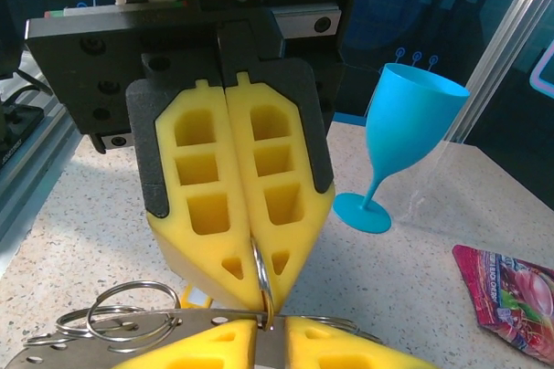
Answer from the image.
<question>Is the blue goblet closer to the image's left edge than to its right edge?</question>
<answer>no</answer>
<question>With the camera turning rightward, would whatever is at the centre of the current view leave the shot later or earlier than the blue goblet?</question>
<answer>earlier</answer>
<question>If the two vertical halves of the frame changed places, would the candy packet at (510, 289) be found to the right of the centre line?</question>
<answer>no</answer>
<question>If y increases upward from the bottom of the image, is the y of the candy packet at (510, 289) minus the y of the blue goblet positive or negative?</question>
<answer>negative</answer>
